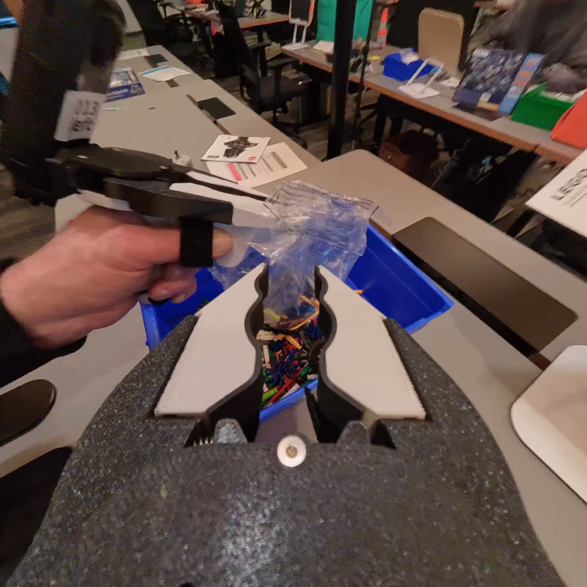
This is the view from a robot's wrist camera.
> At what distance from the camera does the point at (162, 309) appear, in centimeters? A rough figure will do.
about 33 cm
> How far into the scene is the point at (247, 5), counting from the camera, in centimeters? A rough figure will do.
about 314 cm
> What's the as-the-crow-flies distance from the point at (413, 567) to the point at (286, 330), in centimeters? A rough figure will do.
about 28 cm
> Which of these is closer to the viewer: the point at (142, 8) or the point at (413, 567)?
the point at (413, 567)
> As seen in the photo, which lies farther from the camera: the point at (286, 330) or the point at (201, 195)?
the point at (286, 330)
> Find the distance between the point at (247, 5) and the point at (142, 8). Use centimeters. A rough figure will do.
about 148 cm
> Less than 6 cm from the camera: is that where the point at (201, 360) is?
no
